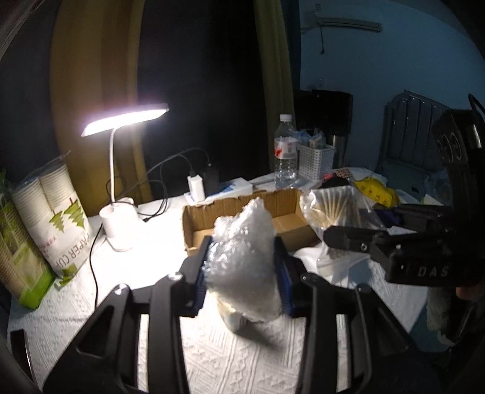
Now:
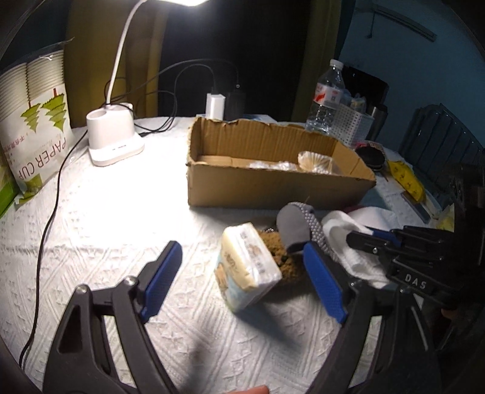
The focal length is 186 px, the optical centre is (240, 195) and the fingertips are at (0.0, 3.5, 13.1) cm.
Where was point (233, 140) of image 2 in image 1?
[215, 215]
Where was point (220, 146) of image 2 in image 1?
[206, 221]
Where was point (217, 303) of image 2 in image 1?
[222, 328]
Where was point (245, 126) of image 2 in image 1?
[220, 204]
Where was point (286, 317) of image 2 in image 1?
[268, 330]
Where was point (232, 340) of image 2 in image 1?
[235, 349]
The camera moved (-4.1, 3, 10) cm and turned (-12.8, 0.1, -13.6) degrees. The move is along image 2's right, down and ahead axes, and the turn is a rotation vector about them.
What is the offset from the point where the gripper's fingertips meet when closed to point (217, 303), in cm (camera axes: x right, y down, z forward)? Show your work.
In image 1: (222, 328)
Lens distortion: too large to triangulate
Estimated depth ≈ 13.8 cm
Right of the camera ≈ -2.0 cm
Down from the camera ≈ 9.2 cm
Offset = (right, down, depth) - fingertips = (-2.0, 9.2, 13.8) - (0.0, 3.5, 13.1) = (-2.0, 5.7, 0.7) cm
If I closed now, would that point be between the fingertips? no
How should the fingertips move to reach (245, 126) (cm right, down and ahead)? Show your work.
In image 1: (220, 204)
Lens distortion: too large to triangulate
Estimated depth ≈ 27.1 cm
Right of the camera ≈ 0.6 cm
Down from the camera ≈ -10.6 cm
Offset = (right, down, depth) - fingertips = (0.6, -10.6, 27.1) - (0.0, 3.5, 13.1) = (0.6, -14.1, 14.0) cm
If I closed now, would that point be between the fingertips? no
